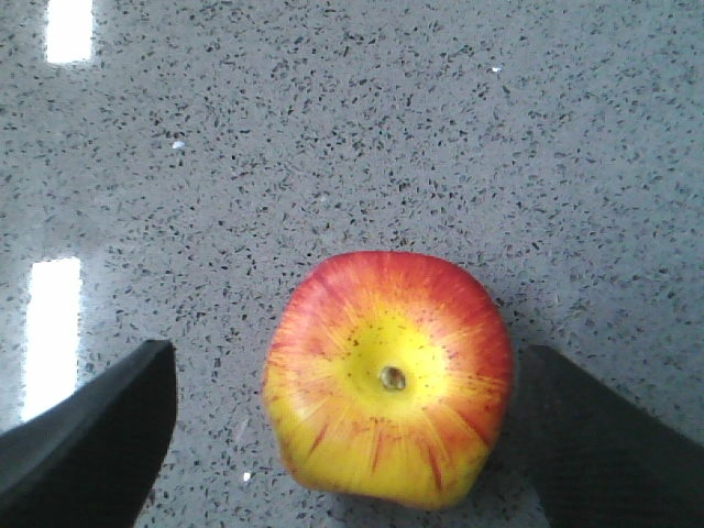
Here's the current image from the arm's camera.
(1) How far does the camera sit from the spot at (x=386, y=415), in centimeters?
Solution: 12.3 cm.
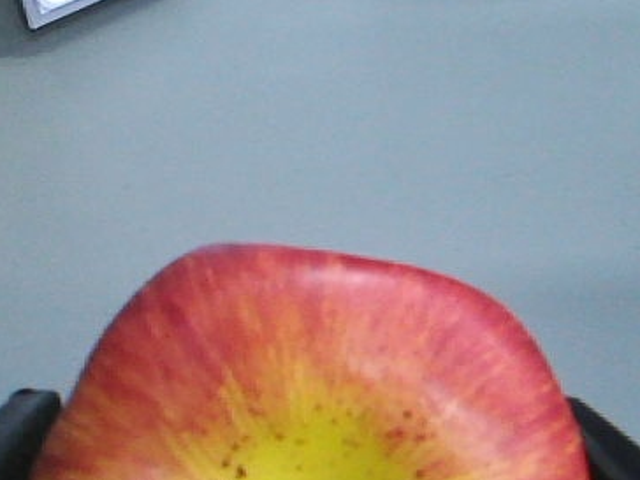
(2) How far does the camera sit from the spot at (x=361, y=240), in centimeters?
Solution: 138.6 cm.
